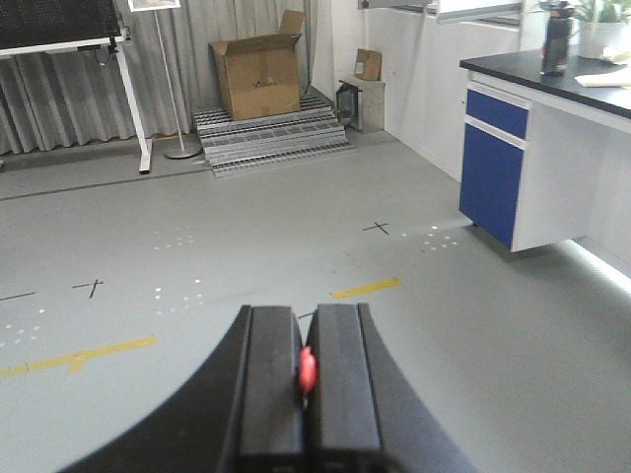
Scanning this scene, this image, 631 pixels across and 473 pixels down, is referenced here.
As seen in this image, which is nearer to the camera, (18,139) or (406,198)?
(406,198)

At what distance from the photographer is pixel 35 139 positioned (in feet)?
11.658

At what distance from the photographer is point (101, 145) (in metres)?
3.681

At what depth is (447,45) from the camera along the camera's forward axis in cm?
259.5

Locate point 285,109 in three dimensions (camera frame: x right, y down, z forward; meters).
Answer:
(-0.124, -0.729, 3.368)

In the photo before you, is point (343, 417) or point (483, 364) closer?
point (343, 417)

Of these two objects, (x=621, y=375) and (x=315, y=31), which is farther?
(x=315, y=31)

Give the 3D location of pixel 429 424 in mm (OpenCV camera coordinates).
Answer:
(21, 35, 81)

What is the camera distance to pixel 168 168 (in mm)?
3187

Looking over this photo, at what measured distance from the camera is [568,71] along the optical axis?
5.318 feet

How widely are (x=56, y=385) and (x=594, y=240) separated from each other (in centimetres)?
200.3

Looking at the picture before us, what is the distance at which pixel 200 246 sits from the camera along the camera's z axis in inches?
88.71

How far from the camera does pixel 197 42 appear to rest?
361.0 centimetres

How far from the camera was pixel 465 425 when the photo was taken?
130.8 cm

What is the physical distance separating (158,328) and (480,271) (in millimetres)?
1243

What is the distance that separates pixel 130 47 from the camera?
3.450 m

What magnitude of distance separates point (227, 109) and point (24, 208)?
144.6 centimetres

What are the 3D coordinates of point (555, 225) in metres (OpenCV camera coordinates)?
(0.965, 0.039, 1.875)

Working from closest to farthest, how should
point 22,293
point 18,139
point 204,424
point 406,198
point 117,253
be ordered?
point 204,424 → point 22,293 → point 117,253 → point 406,198 → point 18,139

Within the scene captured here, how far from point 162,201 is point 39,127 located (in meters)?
1.429

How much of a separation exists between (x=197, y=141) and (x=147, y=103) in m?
0.475

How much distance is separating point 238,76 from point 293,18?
56.9 cm

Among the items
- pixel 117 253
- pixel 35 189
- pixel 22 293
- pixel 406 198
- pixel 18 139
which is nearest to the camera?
pixel 22 293
